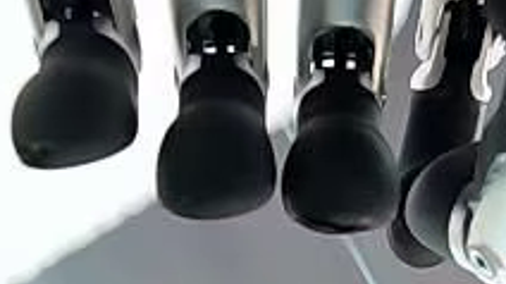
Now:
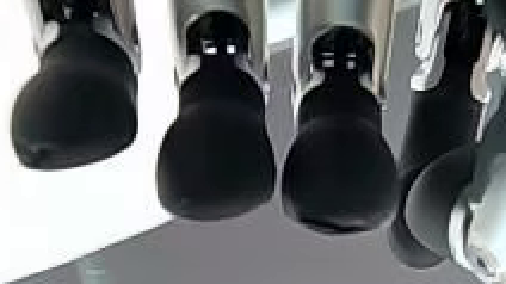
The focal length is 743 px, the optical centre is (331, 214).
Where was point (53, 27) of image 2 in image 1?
on the gripper
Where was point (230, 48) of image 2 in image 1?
on the gripper
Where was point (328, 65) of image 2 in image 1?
moved
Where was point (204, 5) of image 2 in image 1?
on the gripper
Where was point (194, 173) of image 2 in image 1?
on the gripper
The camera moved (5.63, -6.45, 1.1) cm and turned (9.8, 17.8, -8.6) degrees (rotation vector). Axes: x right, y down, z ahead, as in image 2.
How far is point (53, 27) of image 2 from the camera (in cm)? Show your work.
Match in image 1: it moves with the camera, so can't triangulate
Depth by eye ~ 11.9 cm
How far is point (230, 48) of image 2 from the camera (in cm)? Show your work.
Match in image 1: it moves with the camera, so can't triangulate
Depth by eye ~ 13.4 cm
